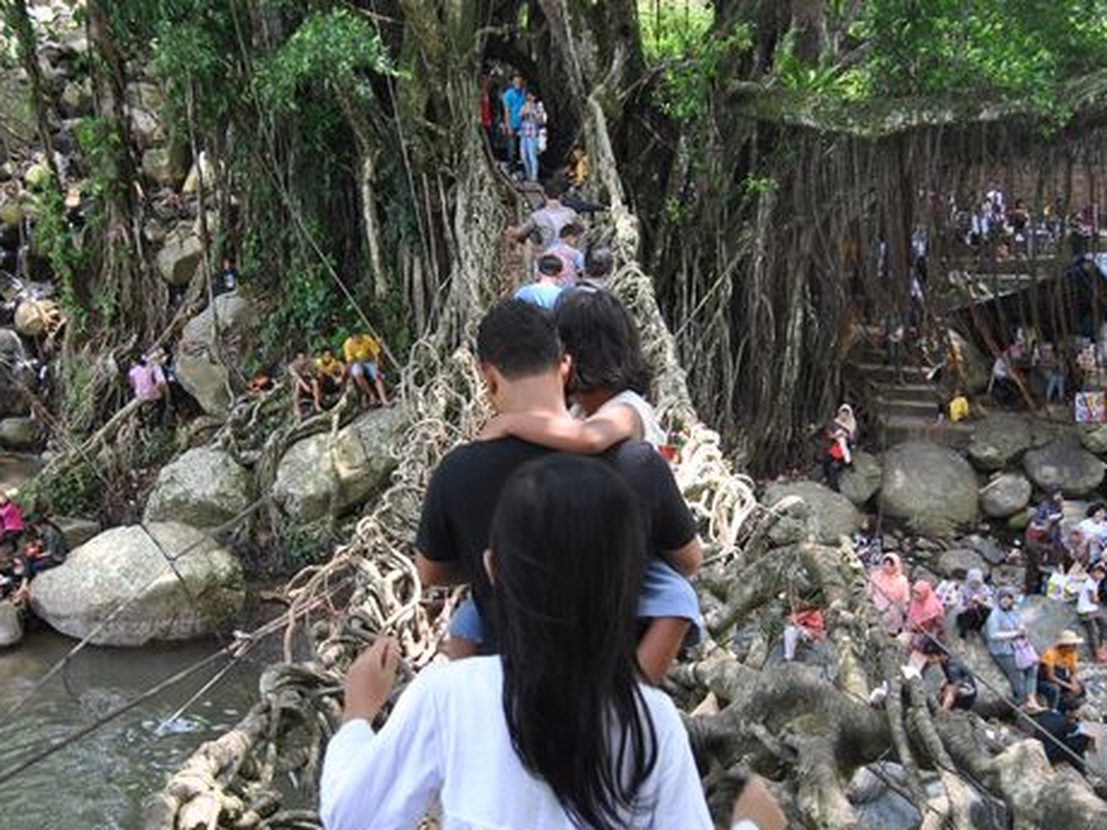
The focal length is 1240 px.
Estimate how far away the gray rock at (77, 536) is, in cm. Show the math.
Edge pixels: (66, 544), (101, 525)
Physical size ~ 29.6 cm
Size in the image = sqrt((101 - 66)**2 + (544 - 525)**2) = 40 px
Depth = focal length * physical size / size in the image = 1240 * 29.6 / 40 = 917.6 cm
